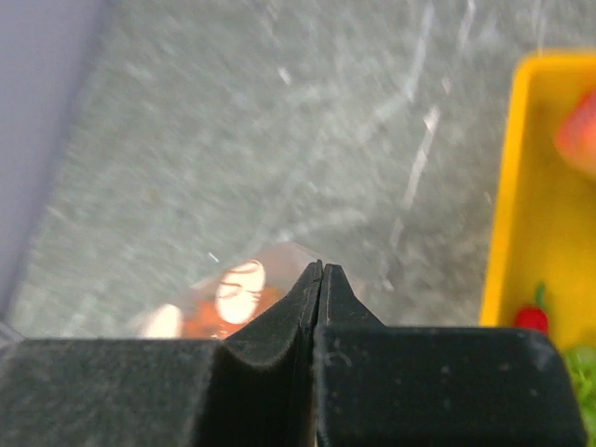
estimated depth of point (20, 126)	58 centimetres
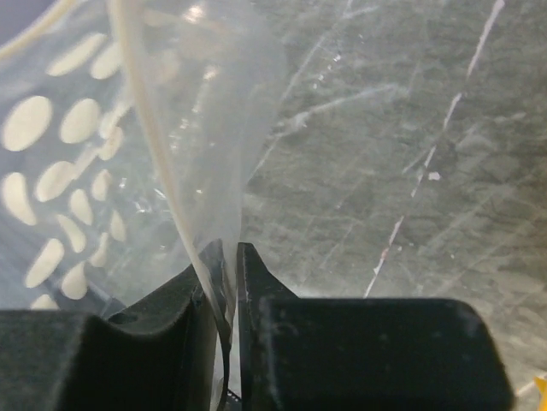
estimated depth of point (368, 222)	31 centimetres
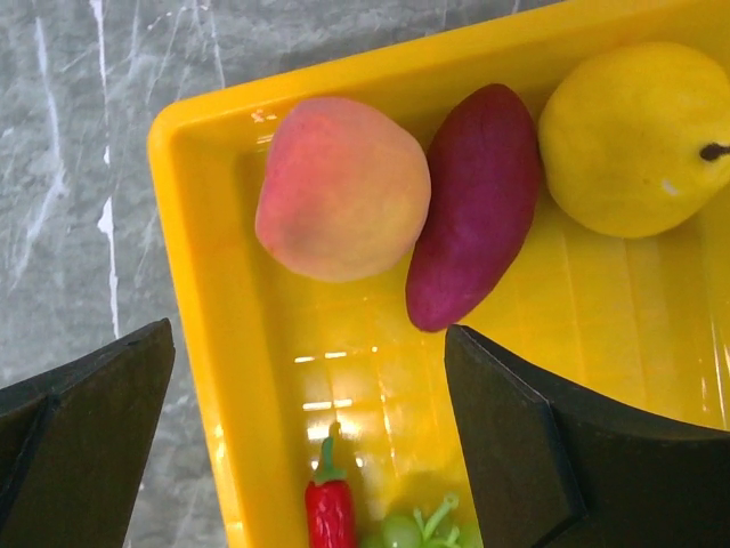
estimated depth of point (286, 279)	26 centimetres
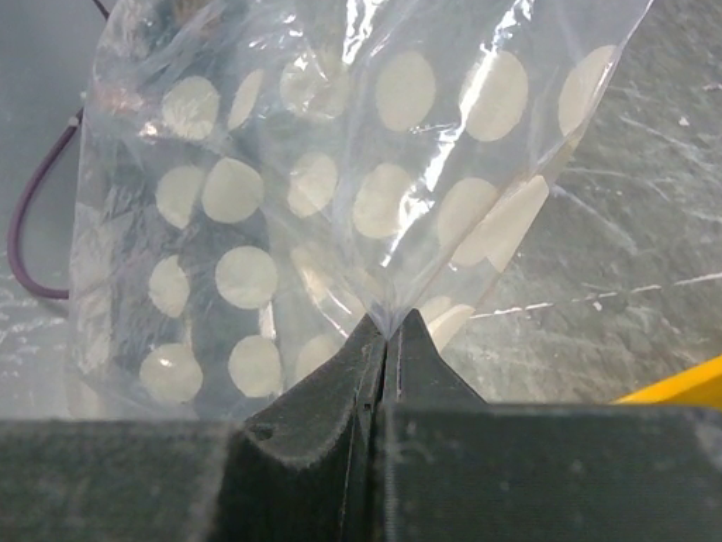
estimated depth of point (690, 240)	52 centimetres
